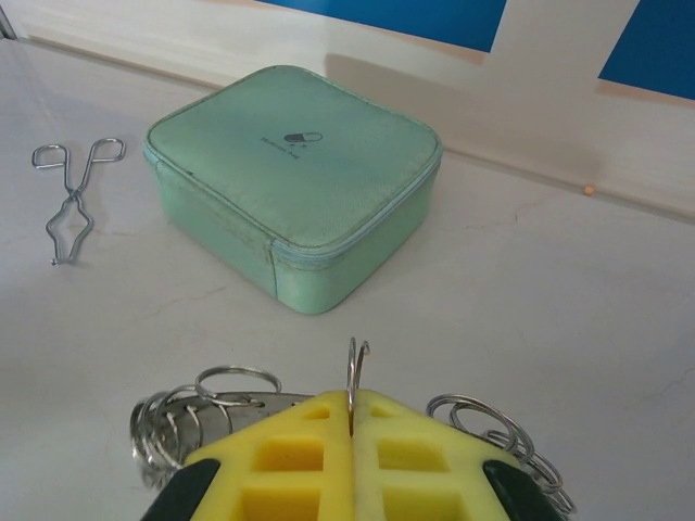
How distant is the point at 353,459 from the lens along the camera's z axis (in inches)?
2.51

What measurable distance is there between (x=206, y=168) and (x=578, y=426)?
398 millimetres

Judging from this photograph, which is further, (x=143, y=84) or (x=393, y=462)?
(x=143, y=84)

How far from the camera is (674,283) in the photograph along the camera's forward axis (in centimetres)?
46.3

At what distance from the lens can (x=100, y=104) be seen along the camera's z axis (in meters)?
0.604

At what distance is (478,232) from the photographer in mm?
492

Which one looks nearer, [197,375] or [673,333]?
[197,375]

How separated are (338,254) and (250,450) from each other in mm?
286

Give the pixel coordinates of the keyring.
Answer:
(214, 396)

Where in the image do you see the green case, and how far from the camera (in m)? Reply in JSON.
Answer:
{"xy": [293, 195], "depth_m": 0.380}

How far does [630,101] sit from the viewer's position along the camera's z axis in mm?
486

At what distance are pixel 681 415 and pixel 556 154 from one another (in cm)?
33.7

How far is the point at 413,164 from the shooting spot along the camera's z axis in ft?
1.371

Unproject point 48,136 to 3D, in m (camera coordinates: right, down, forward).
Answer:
(-0.388, -0.162, 0.552)

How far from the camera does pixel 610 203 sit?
540 millimetres

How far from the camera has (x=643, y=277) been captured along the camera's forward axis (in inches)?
18.32

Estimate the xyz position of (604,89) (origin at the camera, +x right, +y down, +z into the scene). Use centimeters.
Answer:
(29.8, -19.7, 48.7)

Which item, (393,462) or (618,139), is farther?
(618,139)

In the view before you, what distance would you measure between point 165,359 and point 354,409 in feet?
1.100
